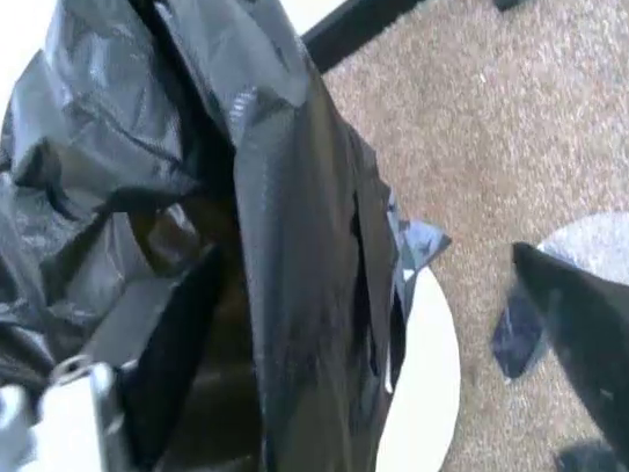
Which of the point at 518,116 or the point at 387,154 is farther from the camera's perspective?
the point at 387,154

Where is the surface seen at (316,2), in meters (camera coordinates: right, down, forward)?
(0.003, -0.179, 0.391)

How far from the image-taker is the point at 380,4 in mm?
393

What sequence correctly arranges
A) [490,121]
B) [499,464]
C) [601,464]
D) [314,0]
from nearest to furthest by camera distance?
1. [601,464]
2. [499,464]
3. [490,121]
4. [314,0]

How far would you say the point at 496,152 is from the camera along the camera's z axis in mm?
331

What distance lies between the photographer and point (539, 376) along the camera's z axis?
0.921ft

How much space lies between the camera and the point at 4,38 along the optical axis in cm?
38.4

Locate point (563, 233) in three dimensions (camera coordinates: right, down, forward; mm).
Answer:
(198, -1, 290)

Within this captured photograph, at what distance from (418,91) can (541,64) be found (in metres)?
0.110

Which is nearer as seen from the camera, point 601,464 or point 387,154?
point 601,464

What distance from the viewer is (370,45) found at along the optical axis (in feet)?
1.394

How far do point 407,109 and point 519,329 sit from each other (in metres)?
0.193

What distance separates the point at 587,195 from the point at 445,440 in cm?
18.8

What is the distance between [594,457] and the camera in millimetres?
250

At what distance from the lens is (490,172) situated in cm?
33.0

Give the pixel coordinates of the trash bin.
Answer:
(430, 399)

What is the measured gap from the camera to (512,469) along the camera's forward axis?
28.0 centimetres

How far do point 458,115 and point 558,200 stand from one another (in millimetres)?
106
